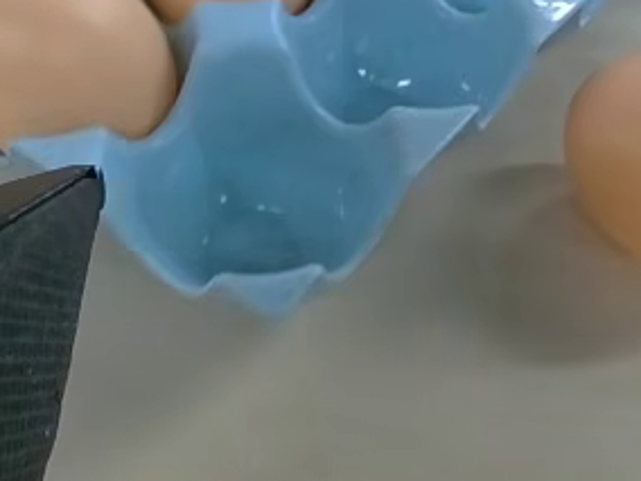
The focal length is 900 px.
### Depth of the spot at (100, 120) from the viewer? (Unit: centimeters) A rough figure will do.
15

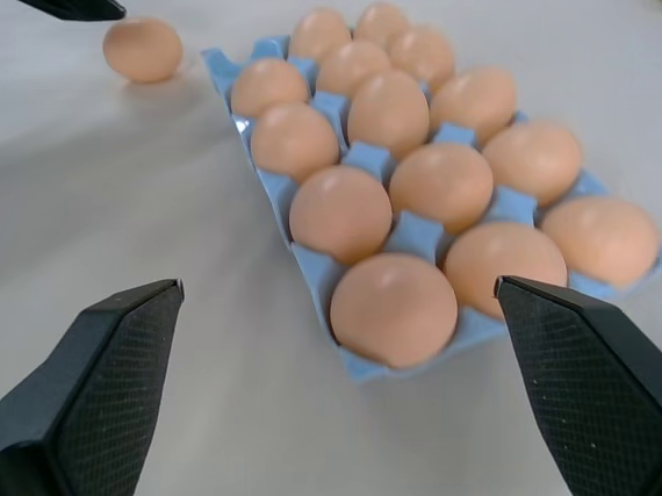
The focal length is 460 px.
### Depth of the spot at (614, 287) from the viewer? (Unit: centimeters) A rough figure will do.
19

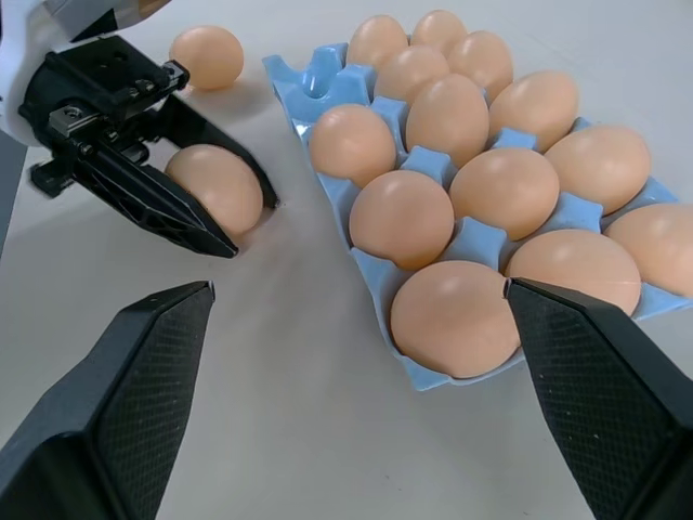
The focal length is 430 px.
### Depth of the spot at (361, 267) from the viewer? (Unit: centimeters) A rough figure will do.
17

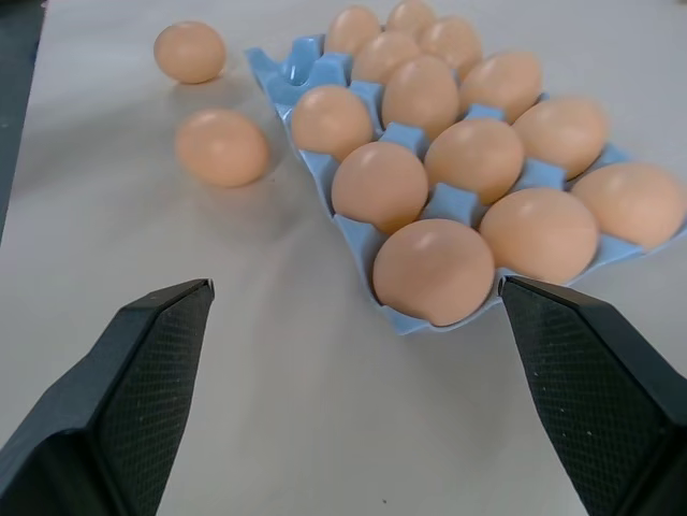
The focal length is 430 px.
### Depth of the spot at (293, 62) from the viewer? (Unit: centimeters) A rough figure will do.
30

